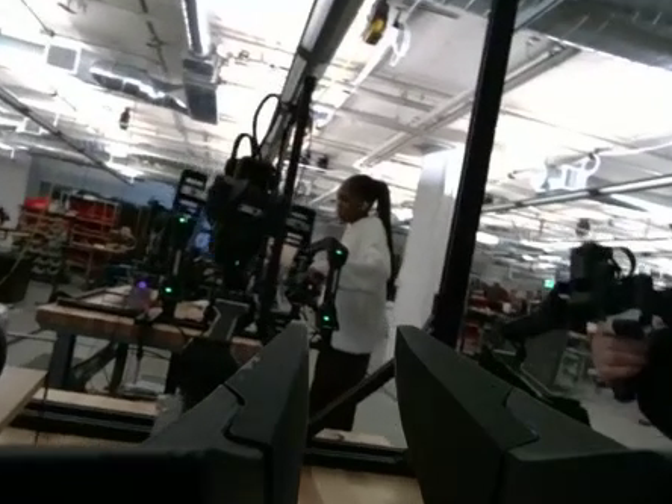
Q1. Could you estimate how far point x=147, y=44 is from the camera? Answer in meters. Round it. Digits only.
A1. 4.76

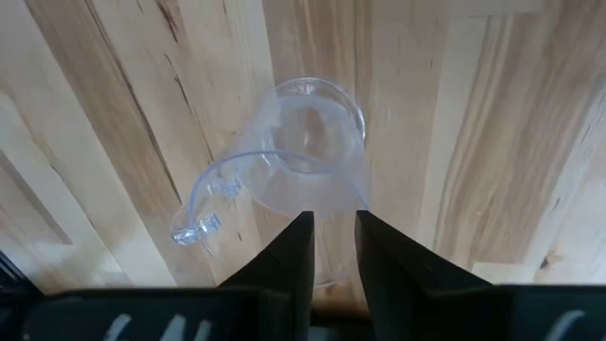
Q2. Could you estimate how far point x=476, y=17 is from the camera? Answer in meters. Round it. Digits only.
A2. 0.14

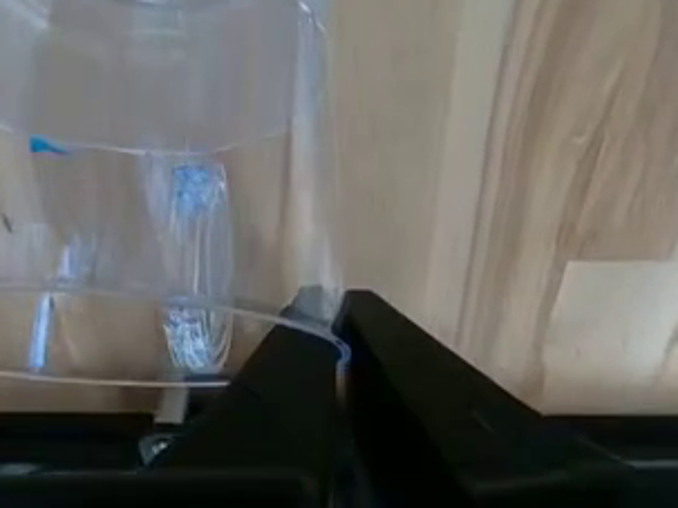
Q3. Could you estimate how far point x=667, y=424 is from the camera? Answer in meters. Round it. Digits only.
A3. 0.32

